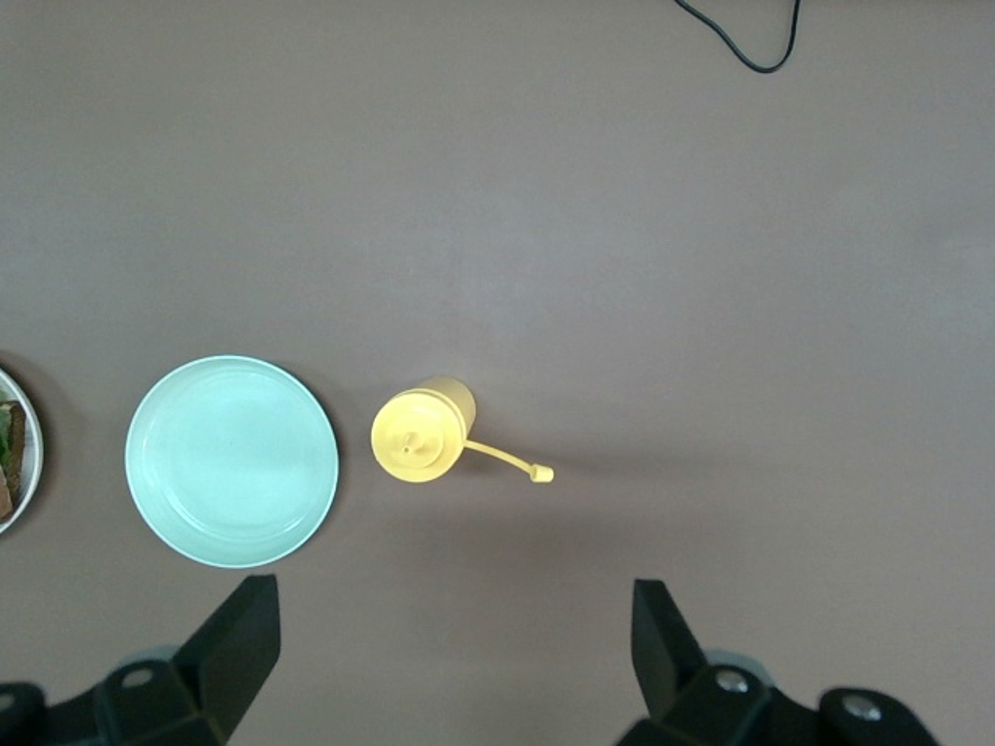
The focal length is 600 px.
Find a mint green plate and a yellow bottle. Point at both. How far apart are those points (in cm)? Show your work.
Mint green plate: at (229, 451), depth ≈ 56.8 cm
Yellow bottle: at (420, 434), depth ≈ 40.0 cm
Offset in the image plane ≈ 20.7 cm
Depth offset = 56.8 - 40.0 = 16.8 cm
Distance = √(offset in the image plane² + depth offset²) = √(20.7² + 16.8²) = 26.7 cm
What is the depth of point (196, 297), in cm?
56.7
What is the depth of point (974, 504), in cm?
56.7
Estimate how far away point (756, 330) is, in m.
0.560
